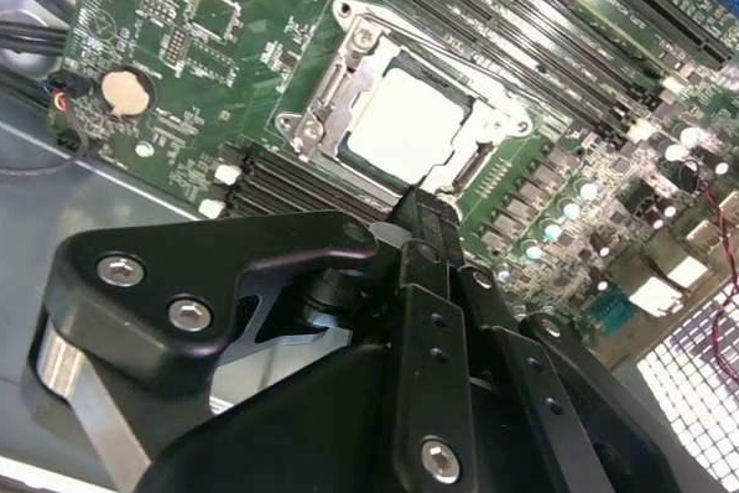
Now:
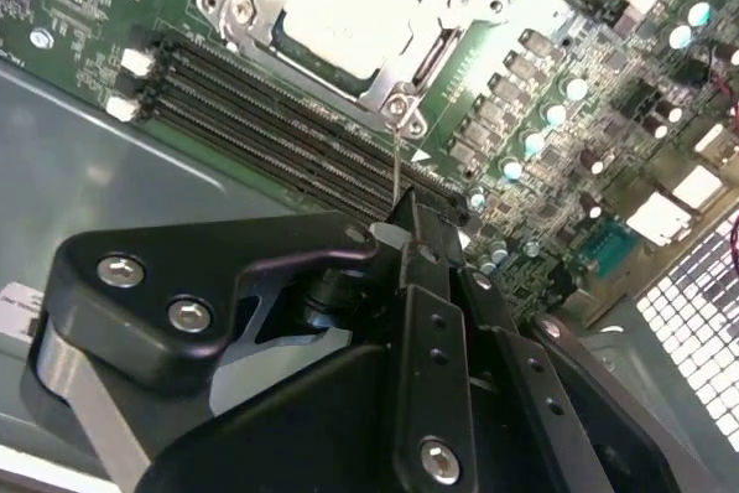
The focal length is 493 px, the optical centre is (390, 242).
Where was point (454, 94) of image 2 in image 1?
[486, 191]
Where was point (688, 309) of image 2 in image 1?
[680, 375]
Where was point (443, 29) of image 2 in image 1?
[479, 144]
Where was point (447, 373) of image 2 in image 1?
on the gripper
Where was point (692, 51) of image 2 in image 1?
[684, 161]
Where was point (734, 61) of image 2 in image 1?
[718, 171]
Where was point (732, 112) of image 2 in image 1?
[715, 212]
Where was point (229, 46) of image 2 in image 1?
[301, 157]
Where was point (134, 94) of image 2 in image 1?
[222, 198]
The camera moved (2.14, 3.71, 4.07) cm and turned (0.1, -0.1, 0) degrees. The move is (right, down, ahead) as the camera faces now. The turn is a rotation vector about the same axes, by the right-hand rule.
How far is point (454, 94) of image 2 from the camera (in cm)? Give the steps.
Match in image 1: (486, 191)
Lens distortion: small
Without the rotation = (486, 191) rotated by (-0.1, 0.1, 0) degrees = (487, 192)
Disparity in y = 192 - 94 = 98 px
Pixels from centre = 192 - 242 = -50 px
Depth = (focal length * move down - pixels from centre * move ahead) / disparity = (493 * 3.71 - (-50) * 4.07) / 98 = (1829.03 - (-203.5)) / 98 = 2032.53 / 98 = 20.7 cm
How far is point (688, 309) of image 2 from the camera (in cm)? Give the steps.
Match in image 1: (680, 375)
Lens distortion: small
Without the rotation = (680, 375) rotated by (-0.1, 0.1, 0) degrees = (681, 376)
Disparity in y = 376 - 309 = 67 px
Pixels from centre = 376 - 242 = 134 px
Depth = (focal length * move down - pixels from centre * move ahead) / disparity = (493 * 3.71 - 134 * 4.07) / 67 = (1829.03 - 545.38) / 67 = 1283.65 / 67 = 19.2 cm
